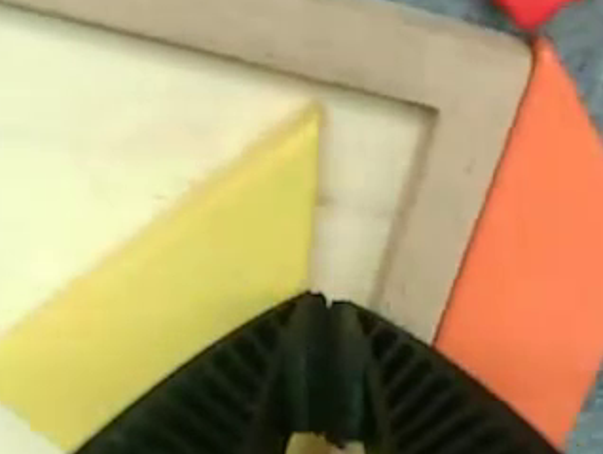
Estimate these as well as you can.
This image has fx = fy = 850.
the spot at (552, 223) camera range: 5 in
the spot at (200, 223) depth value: 5 in
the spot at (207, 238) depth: 5 in
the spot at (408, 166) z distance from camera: 5 in
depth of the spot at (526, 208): 5 in
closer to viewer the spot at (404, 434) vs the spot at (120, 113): the spot at (404, 434)
